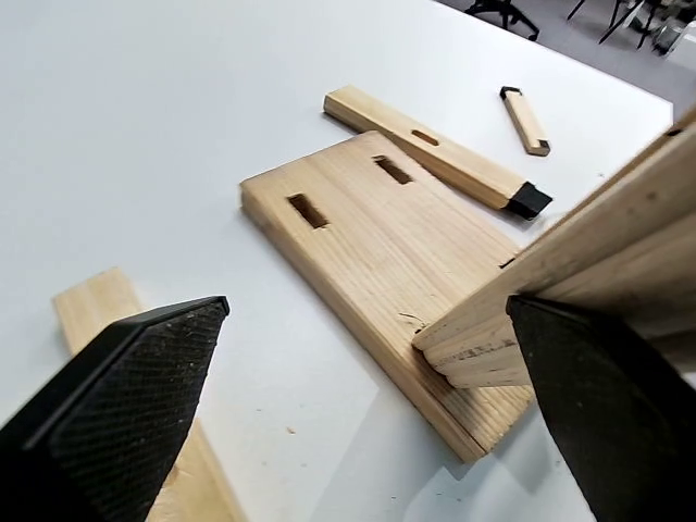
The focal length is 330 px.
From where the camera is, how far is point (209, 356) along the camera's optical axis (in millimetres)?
90

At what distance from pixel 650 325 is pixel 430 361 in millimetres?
111

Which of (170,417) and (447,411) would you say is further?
(447,411)

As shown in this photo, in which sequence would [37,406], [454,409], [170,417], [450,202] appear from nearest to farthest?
[37,406] < [170,417] < [454,409] < [450,202]

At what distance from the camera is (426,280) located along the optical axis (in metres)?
0.20

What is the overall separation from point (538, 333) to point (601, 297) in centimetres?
1.5

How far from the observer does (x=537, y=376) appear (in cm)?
7.9

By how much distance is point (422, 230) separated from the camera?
0.23 metres

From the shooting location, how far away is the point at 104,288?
18.3 cm

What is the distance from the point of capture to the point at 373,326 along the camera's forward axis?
0.18m

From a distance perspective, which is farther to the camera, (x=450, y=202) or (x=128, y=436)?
(x=450, y=202)

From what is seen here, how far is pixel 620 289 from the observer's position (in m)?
0.07

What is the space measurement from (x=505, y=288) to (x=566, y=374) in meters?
0.03

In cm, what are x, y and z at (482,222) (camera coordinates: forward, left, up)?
(25.2, -9.5, 4.6)

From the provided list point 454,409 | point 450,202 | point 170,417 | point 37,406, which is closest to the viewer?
point 37,406

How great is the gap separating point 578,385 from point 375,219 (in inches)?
7.11

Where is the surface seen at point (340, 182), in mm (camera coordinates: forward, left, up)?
(249, 12, 76)

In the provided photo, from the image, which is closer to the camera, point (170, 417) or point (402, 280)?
point (170, 417)

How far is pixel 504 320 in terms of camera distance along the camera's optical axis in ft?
0.33

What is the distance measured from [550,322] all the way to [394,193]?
0.20 metres

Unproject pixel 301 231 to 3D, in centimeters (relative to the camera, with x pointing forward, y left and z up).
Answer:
(21.3, 3.6, 3.3)

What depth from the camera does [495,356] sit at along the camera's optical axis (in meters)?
0.12

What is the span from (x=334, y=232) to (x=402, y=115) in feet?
0.61
